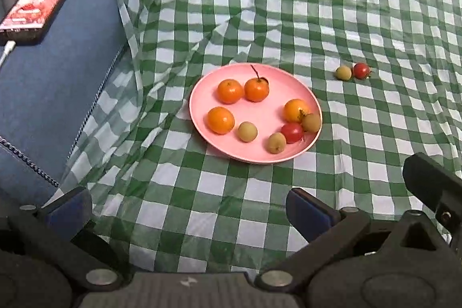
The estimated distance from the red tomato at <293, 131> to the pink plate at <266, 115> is 59 millimetres.
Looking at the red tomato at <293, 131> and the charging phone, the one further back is the red tomato.
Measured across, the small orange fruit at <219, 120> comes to 40 millimetres.
